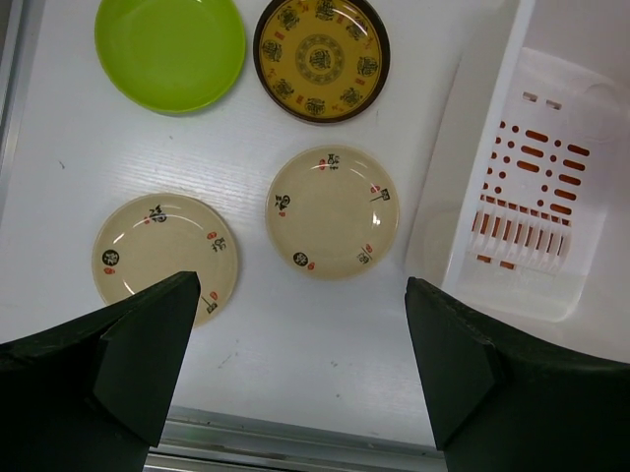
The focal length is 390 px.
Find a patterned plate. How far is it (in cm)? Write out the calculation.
Location: (320, 49)
Edge pixels: (255, 61), (389, 61)
Span in pixels = 389 - 255 = 134 px
True span: about 14.8 cm
Depth = focal length * true span / span in pixels = 390 * 14.8 / 134 = 43.1 cm
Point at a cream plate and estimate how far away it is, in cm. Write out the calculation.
Location: (333, 210)
Edge pixels: (266, 212), (398, 212)
Span in pixels = 398 - 266 = 132 px
True span: about 15.1 cm
Depth = focal length * true span / span in pixels = 390 * 15.1 / 132 = 44.6 cm
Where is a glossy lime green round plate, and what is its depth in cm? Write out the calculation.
Location: (171, 53)
Edge pixels: (98, 56), (244, 56)
Span in pixels = 244 - 98 = 146 px
True span: about 14.7 cm
Depth = focal length * true span / span in pixels = 390 * 14.7 / 146 = 39.3 cm
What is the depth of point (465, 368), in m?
0.090
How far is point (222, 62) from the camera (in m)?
0.412
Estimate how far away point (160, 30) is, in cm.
40.4
